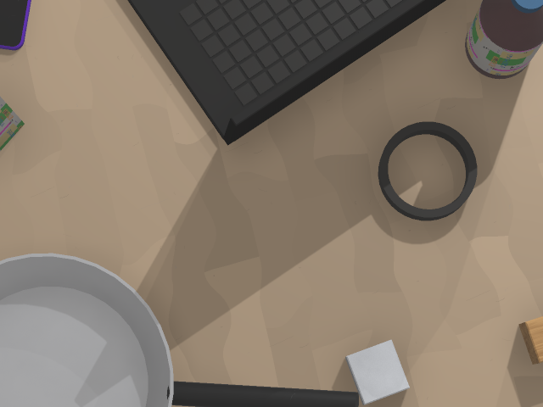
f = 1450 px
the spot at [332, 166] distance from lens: 1.39 m
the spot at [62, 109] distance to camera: 1.40 m
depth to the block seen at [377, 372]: 1.33 m
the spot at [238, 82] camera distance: 1.39 m
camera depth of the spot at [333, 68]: 1.28 m
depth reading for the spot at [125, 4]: 1.41 m
